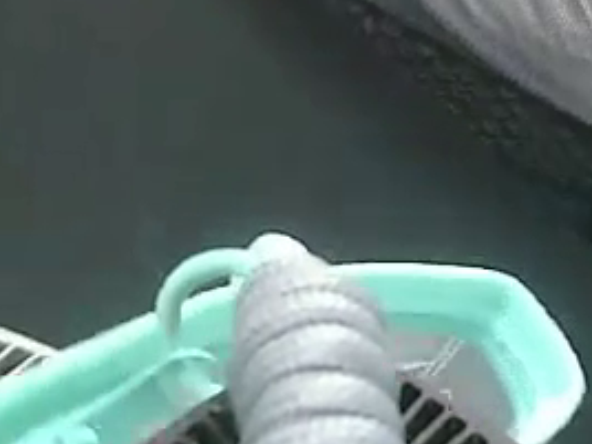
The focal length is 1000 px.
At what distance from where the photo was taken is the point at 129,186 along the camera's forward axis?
0.452 m

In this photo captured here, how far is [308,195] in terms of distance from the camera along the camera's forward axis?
1.568 ft

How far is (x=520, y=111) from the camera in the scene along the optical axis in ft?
2.365

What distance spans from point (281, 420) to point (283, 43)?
0.459 metres

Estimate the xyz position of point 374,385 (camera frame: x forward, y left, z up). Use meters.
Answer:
(0.105, -0.008, -0.017)

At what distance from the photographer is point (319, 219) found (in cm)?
47.0

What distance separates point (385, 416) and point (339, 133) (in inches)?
16.35

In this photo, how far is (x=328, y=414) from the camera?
10.0 centimetres

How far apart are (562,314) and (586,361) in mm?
26

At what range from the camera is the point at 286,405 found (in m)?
0.101

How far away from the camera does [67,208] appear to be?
435 millimetres

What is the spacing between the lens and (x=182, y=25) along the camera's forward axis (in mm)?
530

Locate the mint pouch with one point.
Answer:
(480, 328)

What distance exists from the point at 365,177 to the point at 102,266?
0.141m

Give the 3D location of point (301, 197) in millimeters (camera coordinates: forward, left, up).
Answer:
(476, -3, 12)
